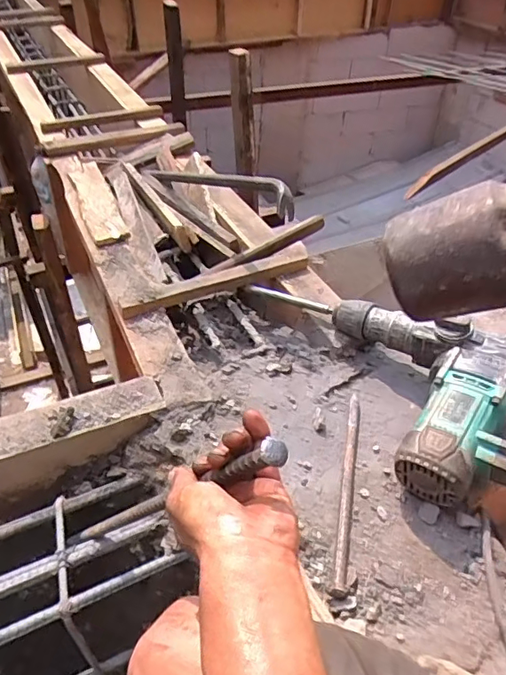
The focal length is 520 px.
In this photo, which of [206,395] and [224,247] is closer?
[206,395]

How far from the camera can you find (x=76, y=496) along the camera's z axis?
0.629 metres

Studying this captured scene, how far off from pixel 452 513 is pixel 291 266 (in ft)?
1.537

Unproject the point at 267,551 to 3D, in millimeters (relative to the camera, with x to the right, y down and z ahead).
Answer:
(8, 123, 302)

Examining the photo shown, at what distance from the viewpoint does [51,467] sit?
2.143 ft

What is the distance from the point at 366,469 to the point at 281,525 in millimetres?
341

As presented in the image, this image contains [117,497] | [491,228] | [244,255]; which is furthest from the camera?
[244,255]

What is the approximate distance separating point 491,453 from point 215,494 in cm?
35.7

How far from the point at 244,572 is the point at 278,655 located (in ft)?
0.145

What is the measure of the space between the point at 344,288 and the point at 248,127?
2.163 feet

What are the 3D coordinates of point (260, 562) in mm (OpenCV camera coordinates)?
(4, 127, 295)

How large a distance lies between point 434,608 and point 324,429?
23.3 cm

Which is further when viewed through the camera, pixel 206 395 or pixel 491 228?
pixel 206 395

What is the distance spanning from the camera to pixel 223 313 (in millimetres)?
1003

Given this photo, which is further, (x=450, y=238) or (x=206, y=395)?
(x=206, y=395)

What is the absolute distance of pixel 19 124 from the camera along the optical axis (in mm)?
1709

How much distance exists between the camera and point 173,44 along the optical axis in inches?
69.47

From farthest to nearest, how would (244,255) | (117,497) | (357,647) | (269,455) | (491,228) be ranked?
1. (244,255)
2. (117,497)
3. (357,647)
4. (269,455)
5. (491,228)

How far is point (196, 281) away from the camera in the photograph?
2.811 feet

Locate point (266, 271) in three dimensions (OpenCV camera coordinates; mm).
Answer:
(23, -110, 868)

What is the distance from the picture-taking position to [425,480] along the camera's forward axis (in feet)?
1.845

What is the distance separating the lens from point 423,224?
0.159m

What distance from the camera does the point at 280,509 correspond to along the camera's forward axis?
1.102 ft
